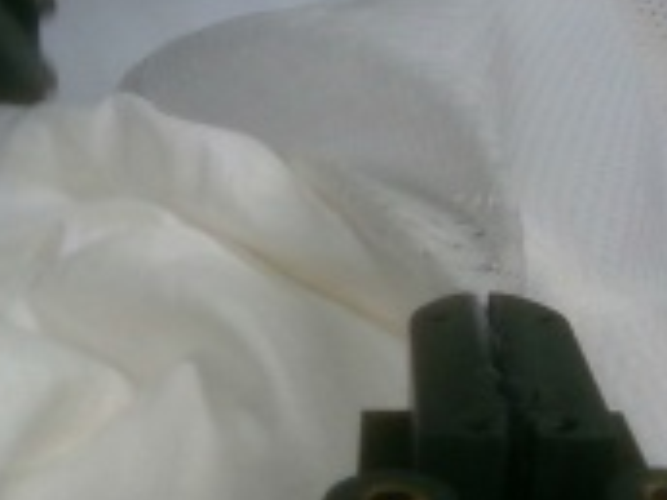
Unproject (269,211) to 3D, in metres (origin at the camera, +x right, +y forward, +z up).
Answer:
(-0.014, 0.191, 0.008)

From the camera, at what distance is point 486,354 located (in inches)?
3.73

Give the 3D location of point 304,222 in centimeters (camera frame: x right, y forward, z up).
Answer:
(-0.6, 18.8, 0.6)

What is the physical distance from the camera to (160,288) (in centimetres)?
19.1

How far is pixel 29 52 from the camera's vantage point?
0.219 metres

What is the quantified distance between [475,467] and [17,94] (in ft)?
0.585

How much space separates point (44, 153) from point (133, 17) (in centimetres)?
17.9

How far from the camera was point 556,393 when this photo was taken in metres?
0.084

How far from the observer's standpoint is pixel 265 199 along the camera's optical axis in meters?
0.192

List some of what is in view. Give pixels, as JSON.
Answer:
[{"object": "cloth", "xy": [63, 346]}]

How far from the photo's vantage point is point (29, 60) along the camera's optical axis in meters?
0.218

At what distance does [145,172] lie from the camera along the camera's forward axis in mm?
201

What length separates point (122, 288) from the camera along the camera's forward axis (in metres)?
0.192
